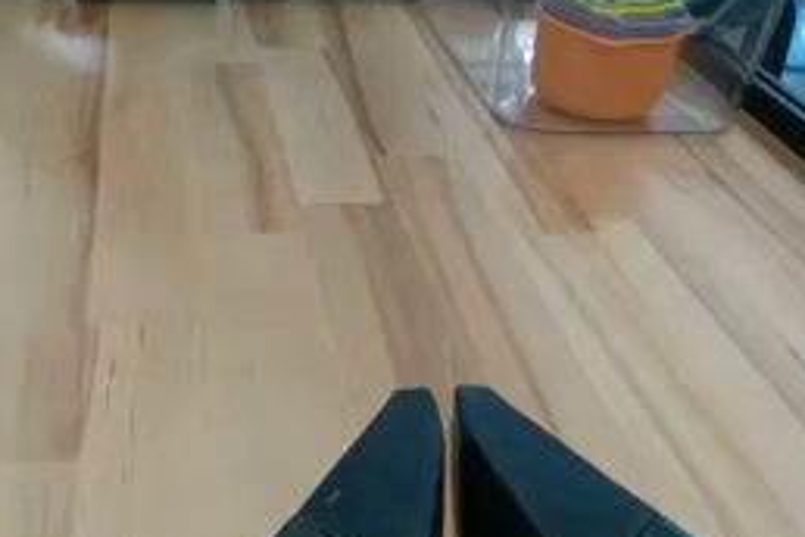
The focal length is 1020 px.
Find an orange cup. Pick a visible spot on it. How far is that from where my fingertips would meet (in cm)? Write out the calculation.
Where the fingertips would meet: at (457, 426), depth ≈ 10.9 cm
Orange cup: at (603, 76), depth ≈ 56.8 cm
Forward = object depth - fingertip depth = 56.8 - 10.9 = 45.9 cm
Right of the fingertips ≈ 12.6 cm
Down from the fingertips ≈ -11.7 cm
Straight-line distance = √(forward² + right² + down²) = √(45.9² + 12.6² + (-11.7)²) = 49.0 cm
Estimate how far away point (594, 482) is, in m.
0.081
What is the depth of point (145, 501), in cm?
31.4
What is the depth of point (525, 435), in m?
0.092
